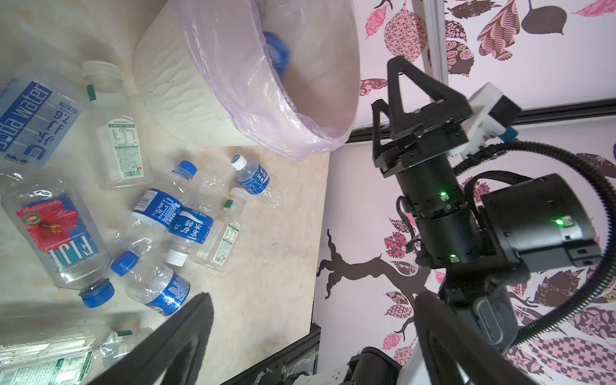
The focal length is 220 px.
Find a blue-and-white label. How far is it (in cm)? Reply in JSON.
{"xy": [170, 300], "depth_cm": 34.7}
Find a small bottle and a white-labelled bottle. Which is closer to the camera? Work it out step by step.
Small bottle: pixel (253, 178), depth ≈ 49.1 cm
White-labelled bottle: pixel (125, 170), depth ≈ 29.7 cm
Comparison: 29.7 < 49.1
Closer: white-labelled bottle
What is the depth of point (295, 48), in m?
0.424
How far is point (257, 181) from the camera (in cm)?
49.8
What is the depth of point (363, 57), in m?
0.562
